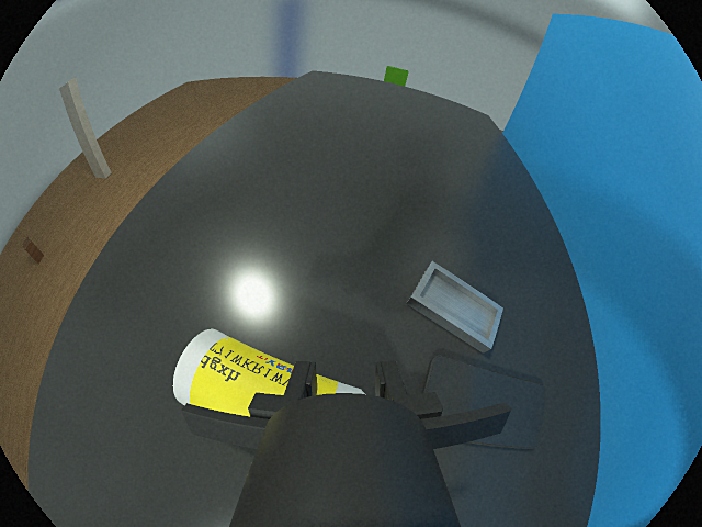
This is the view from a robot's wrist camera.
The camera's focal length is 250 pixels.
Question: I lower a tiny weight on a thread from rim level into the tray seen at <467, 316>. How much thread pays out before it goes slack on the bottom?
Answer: 0.3in.

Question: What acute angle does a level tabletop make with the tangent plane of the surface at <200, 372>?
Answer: 3 deg.

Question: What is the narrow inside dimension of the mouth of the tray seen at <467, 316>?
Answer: 1.7in.

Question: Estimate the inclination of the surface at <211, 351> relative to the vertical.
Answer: 64 deg.

